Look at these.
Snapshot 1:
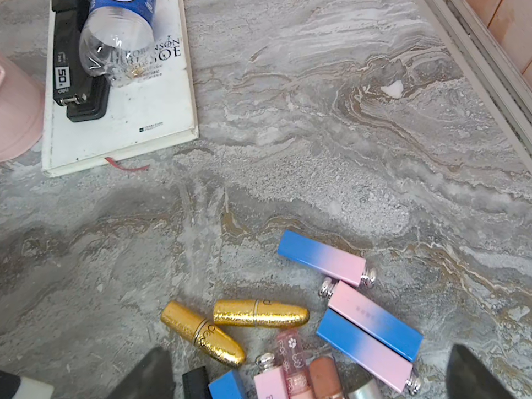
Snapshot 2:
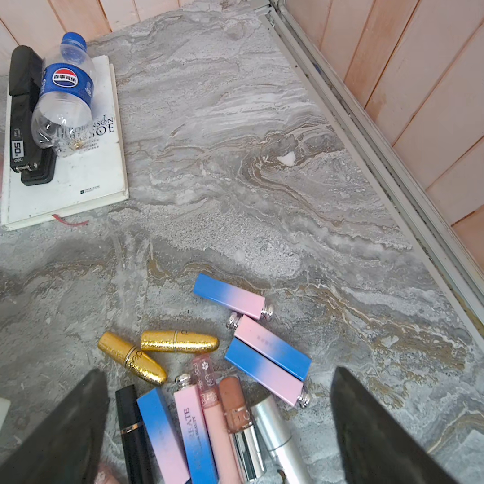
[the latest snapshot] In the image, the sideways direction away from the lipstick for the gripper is right.
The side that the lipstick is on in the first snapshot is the left.
